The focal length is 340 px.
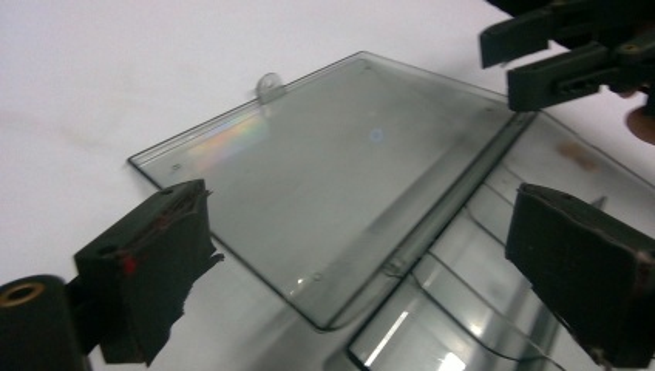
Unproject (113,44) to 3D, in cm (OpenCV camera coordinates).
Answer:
(-13.2, -8.8, 20.5)

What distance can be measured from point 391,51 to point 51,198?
0.815 ft

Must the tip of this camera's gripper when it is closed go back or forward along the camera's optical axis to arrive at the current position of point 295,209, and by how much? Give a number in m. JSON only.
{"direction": "forward", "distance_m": 0.055}

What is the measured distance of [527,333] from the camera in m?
0.16

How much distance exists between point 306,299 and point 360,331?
0.086 ft

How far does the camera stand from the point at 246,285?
14.1cm

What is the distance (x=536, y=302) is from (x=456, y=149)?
0.338 ft

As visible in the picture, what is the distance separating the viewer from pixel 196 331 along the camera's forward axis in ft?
0.42

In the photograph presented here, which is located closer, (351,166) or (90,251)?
(90,251)

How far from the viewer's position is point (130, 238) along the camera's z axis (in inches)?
2.47

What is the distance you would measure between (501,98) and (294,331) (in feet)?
0.83

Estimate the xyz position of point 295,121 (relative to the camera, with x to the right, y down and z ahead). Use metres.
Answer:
(-0.019, -0.039, 0.204)

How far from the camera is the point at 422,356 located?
0.14m

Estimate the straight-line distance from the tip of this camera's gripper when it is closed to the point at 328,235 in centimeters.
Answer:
5.4

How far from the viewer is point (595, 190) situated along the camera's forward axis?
236 millimetres

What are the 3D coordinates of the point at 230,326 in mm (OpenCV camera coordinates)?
(-38, 55, 130)

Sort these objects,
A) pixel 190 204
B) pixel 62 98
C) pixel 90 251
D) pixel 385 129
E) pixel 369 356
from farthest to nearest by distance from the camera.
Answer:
pixel 385 129
pixel 62 98
pixel 369 356
pixel 190 204
pixel 90 251

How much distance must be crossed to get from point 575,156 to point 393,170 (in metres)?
0.16

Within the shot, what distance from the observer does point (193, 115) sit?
7.39 inches

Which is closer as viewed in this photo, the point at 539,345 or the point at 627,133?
the point at 539,345

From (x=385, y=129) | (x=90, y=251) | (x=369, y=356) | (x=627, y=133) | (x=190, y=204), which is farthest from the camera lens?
(x=627, y=133)

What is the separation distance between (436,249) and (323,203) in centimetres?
6.3

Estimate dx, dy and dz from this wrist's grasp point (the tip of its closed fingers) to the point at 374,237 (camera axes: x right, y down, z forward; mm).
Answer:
(14, 18, 56)

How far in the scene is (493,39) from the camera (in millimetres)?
200

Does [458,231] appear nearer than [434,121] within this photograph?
Yes

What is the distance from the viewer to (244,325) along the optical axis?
0.432 ft

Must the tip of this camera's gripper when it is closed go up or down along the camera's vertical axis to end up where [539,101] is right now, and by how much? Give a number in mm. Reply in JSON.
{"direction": "up", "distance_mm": 50}
